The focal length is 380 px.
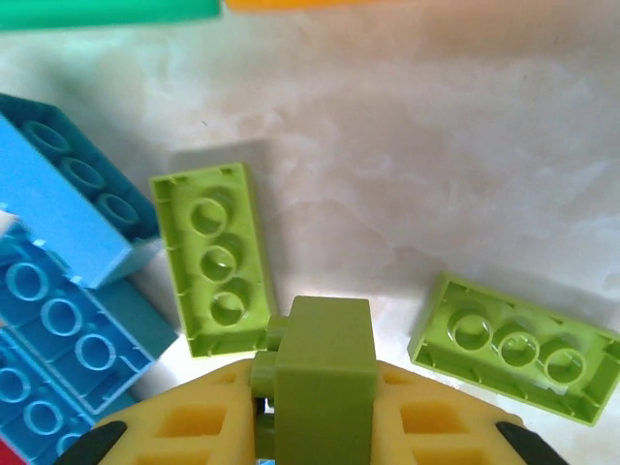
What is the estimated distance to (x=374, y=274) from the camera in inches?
5.37

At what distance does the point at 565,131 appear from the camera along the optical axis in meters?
0.123

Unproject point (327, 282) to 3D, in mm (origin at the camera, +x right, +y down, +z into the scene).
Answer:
(6, 17, 138)

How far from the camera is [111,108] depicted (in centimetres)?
13.4

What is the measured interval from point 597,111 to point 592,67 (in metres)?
0.014

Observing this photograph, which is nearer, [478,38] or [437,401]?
[437,401]

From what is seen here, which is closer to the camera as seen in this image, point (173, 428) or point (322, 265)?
point (173, 428)

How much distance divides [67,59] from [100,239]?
7.2cm

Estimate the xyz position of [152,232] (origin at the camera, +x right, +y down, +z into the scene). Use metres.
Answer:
(-0.054, -0.001, 0.131)

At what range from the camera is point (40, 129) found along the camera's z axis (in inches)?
4.83

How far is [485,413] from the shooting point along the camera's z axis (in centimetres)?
6.5

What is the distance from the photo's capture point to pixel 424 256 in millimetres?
134

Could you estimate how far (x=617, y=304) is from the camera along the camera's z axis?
0.429ft

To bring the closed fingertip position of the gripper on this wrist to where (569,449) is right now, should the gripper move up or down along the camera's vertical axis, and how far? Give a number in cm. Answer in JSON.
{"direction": "down", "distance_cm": 4.4}

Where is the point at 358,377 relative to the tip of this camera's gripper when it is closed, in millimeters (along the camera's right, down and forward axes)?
(9, -9, -22)

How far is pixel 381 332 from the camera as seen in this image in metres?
0.140

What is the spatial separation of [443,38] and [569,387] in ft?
0.416

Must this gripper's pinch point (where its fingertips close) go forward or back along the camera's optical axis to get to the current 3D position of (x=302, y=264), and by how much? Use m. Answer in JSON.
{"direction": "forward", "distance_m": 0.045}

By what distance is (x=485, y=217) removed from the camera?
0.130 meters

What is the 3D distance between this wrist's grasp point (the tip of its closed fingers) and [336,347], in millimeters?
20

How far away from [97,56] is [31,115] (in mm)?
30

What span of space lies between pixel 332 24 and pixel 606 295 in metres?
0.131

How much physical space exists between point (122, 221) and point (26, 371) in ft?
0.216

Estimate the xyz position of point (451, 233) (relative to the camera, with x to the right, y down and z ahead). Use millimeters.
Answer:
(49, -1, 132)
